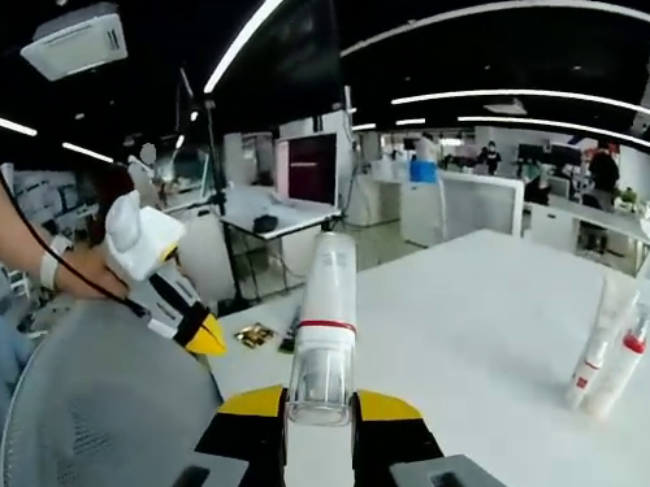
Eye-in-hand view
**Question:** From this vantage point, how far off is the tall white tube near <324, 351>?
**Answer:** 11.2cm

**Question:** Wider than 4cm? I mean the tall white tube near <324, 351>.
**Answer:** no

